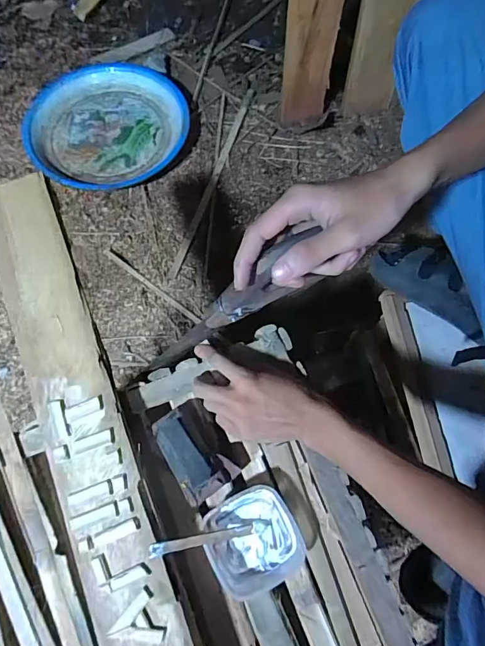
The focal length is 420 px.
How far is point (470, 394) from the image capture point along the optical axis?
0.67 meters

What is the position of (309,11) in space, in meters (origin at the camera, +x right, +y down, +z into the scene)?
(0.134, -0.620, 0.811)

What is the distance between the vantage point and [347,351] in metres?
0.92

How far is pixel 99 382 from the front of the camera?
0.45m

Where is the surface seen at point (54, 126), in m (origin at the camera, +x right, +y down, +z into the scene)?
(-0.474, -0.497, 1.062)

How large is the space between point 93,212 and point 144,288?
0.23 metres

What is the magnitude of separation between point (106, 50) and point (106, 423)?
1.17 m

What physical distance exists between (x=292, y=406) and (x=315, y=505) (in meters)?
0.13

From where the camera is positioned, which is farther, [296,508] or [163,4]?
[163,4]

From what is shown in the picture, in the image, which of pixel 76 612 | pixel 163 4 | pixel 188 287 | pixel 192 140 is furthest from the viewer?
pixel 163 4

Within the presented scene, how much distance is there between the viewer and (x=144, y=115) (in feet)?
3.51

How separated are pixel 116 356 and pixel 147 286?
0.540 feet

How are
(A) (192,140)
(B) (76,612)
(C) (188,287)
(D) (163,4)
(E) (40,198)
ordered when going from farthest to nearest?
(D) (163,4) > (A) (192,140) > (C) (188,287) > (E) (40,198) > (B) (76,612)

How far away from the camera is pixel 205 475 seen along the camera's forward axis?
1.501 ft

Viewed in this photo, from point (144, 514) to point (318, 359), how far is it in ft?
1.80

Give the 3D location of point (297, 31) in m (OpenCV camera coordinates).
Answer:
(0.115, -0.606, 0.849)

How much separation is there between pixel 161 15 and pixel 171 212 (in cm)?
68.5

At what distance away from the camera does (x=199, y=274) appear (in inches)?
37.73

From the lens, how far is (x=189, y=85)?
43.49 inches

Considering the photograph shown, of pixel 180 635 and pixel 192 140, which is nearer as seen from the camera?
pixel 180 635

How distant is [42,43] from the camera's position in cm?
119.7

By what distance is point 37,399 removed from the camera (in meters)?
0.47

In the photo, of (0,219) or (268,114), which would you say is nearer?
(0,219)
